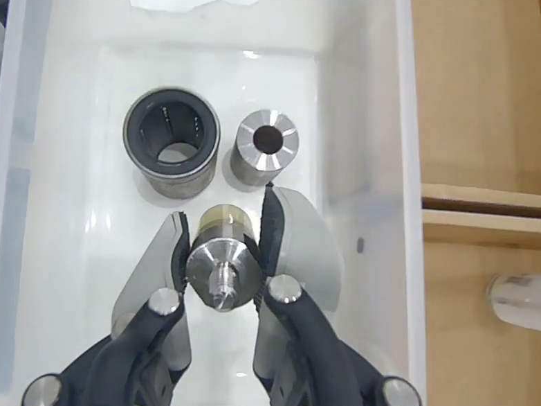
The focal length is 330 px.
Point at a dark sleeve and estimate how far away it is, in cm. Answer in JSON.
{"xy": [171, 142], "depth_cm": 23.8}
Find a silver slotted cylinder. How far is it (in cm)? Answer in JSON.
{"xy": [265, 146], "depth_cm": 20.1}
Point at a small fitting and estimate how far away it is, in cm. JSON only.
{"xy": [219, 267], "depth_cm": 10.7}
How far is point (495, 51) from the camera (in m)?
0.27
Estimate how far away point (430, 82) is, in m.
0.26
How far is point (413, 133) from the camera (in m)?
0.16
